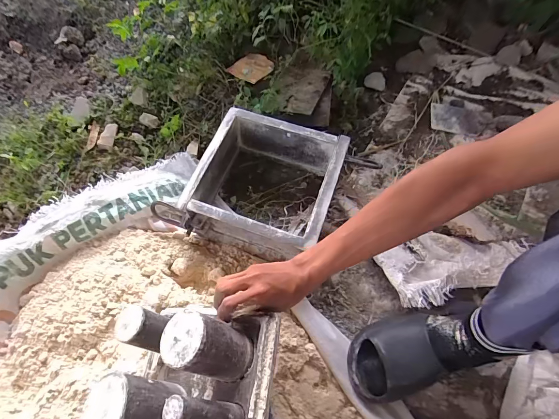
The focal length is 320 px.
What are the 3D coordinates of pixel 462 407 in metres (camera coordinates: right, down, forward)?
(0.279, 0.305, 0.510)

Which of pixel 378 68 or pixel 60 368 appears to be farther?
pixel 378 68

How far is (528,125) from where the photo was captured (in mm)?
307

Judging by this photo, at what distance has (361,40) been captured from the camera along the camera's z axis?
717 millimetres

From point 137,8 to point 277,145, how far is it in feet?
1.99

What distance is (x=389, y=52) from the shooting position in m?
0.83

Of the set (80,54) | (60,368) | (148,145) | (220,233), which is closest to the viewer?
(60,368)

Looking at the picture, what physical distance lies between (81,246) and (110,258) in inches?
2.90

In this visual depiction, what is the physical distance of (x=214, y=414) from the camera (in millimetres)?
317

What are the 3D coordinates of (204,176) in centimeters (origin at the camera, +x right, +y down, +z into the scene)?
(-13.8, -6.0, 56.6)

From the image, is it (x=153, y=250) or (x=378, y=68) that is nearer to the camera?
(x=153, y=250)

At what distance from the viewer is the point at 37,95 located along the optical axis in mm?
750

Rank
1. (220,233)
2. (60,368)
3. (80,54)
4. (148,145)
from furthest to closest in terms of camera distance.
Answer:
1. (80,54)
2. (148,145)
3. (220,233)
4. (60,368)

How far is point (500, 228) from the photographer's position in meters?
0.66

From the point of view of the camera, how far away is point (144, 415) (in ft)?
1.08

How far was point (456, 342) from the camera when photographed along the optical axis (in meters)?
0.47

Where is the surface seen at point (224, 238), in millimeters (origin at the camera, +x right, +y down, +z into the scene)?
(-109, 56, 606)

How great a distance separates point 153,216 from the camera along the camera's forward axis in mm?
597

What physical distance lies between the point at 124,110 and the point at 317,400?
71.4 cm

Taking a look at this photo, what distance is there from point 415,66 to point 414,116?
169mm

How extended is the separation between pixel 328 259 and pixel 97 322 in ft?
1.21

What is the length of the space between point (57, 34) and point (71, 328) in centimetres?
81.0
